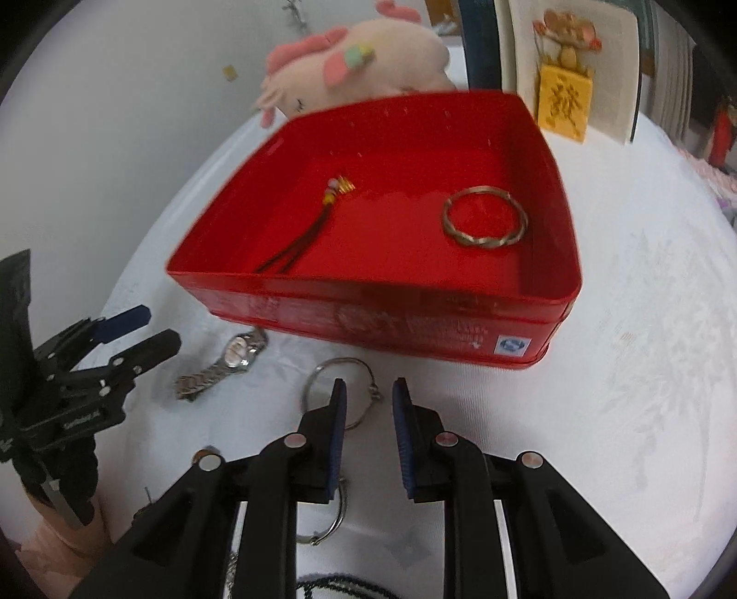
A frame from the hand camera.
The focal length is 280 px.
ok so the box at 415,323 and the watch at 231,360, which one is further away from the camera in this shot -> watch
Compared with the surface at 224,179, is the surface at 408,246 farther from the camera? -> No.
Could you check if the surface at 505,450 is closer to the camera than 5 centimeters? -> No.
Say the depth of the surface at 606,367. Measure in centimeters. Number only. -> 11.6
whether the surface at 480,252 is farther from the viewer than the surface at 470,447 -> Yes.
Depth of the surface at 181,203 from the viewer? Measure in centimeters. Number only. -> 42.6
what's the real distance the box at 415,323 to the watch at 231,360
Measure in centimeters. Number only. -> 14.2
